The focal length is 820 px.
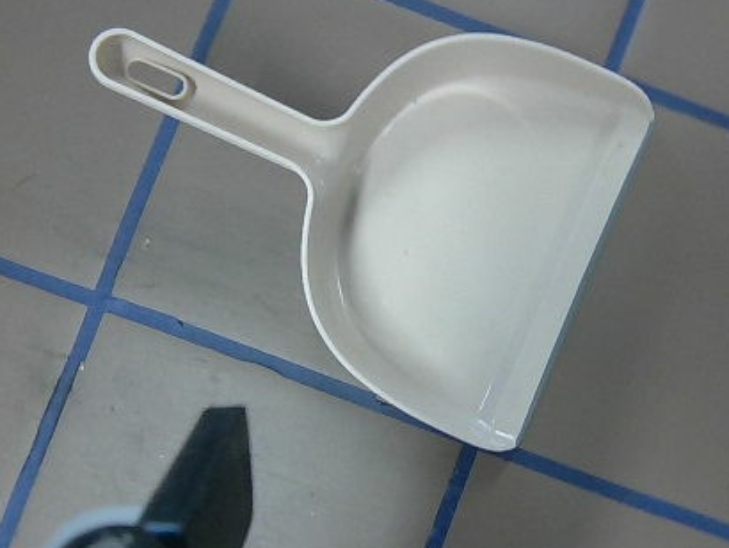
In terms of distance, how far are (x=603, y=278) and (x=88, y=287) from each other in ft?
1.02

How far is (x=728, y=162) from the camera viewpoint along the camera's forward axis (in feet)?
1.64

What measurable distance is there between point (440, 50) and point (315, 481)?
0.869ft

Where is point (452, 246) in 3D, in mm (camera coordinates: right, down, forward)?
(54, -17, 505)

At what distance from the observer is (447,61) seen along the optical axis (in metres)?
0.49

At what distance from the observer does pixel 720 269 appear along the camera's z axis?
1.612ft

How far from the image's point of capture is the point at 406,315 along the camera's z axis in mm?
501

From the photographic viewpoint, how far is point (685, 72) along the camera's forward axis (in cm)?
50.6

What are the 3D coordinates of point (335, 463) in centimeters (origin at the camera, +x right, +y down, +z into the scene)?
(-1.7, 11.2, 49.3)

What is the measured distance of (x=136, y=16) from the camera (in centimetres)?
52.9

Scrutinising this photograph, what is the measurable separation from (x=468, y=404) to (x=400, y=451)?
0.05 meters

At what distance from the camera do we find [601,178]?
19.57 inches

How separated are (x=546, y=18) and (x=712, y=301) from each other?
0.680 ft

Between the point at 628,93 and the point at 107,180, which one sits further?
the point at 107,180

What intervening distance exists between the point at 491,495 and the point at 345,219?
187 mm

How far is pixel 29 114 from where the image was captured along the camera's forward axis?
0.52 m

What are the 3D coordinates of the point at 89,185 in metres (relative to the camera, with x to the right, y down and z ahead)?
(-0.167, -0.054, 0.517)

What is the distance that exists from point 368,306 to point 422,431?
3.18 inches

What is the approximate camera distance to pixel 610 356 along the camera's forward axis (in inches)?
19.26
